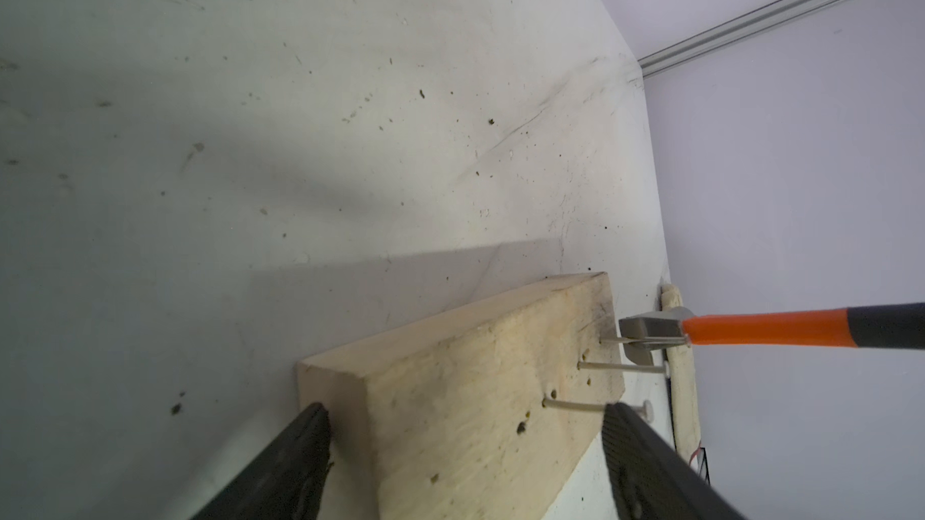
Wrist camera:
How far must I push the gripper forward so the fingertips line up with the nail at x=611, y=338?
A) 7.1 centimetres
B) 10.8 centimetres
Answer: B)
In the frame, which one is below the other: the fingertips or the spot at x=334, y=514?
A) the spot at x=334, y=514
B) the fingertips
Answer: A)
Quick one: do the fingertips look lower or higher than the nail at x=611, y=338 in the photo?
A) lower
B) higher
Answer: A)
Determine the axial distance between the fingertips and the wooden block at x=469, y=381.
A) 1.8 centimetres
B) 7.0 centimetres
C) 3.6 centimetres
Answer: A)
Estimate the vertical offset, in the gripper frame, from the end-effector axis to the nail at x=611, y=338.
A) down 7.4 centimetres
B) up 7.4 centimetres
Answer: A)
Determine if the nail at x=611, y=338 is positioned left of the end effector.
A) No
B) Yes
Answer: A)
